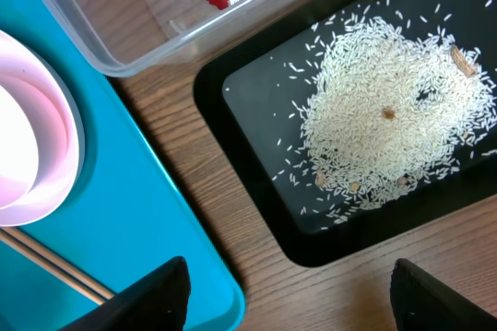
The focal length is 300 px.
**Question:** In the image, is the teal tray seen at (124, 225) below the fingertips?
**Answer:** no

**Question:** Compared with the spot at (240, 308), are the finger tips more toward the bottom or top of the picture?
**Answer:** top

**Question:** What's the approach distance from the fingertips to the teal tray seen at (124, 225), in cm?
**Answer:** 17.8 centimeters

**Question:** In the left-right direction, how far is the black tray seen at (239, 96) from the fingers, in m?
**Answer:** 0.044 meters left

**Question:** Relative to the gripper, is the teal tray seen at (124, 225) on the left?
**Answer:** yes

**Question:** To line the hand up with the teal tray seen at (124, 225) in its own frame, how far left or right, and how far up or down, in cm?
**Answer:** 17.0 centimeters left and 11.2 centimeters down

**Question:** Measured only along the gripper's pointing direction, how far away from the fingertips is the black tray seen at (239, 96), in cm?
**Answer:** 19.0 centimeters

